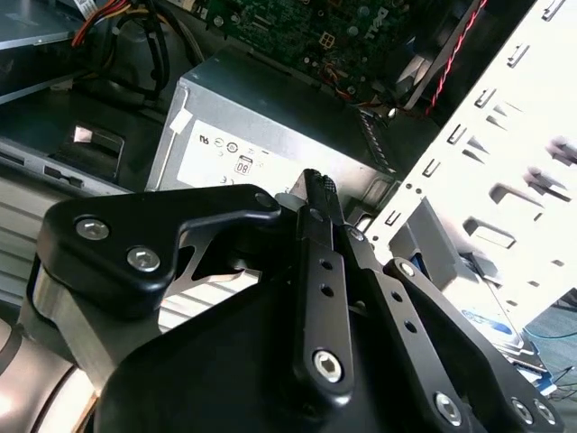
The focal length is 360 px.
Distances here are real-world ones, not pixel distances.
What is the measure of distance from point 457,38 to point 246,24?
192mm

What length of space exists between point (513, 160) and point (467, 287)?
6.75 inches

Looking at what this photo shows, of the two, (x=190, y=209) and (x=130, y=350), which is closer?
(x=130, y=350)

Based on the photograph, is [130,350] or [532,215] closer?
[130,350]

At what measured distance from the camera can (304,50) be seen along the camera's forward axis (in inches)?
12.18

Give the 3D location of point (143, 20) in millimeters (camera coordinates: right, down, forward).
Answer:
(-123, -165, 301)

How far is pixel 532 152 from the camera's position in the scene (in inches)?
14.35

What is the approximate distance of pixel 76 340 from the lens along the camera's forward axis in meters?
0.073

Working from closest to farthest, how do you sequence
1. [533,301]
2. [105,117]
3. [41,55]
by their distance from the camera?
[41,55] → [105,117] → [533,301]

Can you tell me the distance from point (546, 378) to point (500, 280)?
11.7cm

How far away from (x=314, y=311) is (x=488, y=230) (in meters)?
0.400

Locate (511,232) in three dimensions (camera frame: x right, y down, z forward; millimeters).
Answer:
(263, 21, 416)

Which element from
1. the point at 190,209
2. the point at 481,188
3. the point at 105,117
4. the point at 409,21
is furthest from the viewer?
the point at 481,188

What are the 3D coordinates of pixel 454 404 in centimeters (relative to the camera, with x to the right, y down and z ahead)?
(3.1, 3.5, 6.5)

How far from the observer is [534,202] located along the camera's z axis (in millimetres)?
388

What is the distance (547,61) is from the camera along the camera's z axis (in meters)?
0.322

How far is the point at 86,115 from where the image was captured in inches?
12.31

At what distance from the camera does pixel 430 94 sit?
19.0 cm

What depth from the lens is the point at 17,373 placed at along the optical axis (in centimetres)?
34.3

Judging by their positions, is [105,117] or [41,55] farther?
[105,117]

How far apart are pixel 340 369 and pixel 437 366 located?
23mm

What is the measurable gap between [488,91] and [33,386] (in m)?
0.465

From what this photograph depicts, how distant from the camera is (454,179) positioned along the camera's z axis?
1.258 ft
